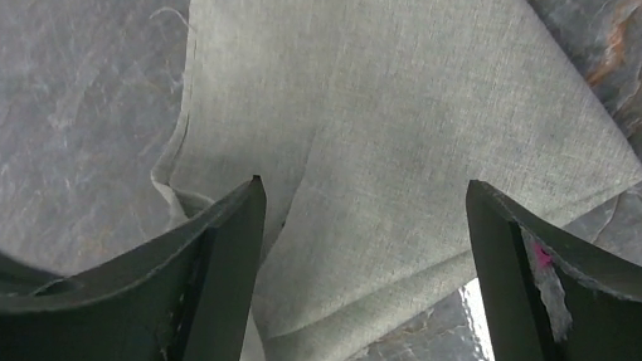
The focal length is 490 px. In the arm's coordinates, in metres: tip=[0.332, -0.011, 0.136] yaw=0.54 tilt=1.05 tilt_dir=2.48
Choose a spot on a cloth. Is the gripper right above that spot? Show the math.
Cloth: pixel (371, 71)
Going straight down, the gripper lands at: (494, 180)
Offset right in the image ≈ -0.072 m
Offset up in the image ≈ 0.064 m
Image right, in the arm's axes = (cos(yaw), sin(yaw)) = (cos(0.54), sin(0.54)) = (0.858, 0.514)
Image up, in the arm's axes = (-sin(yaw), cos(yaw)) = (-0.514, 0.858)
Move = offset right × image right + offset up × image up = -0.072 × (0.858, 0.514) + 0.064 × (-0.514, 0.858) = (-0.095, 0.018) m
New position = tip + move = (0.332, -0.011) + (-0.095, 0.018) = (0.237, 0.007) m
Length of the move = √((-0.095)² + 0.018²) = 0.097 m
Lined up (within 0.02 m)? 0.097 ≥ 0.02, so no
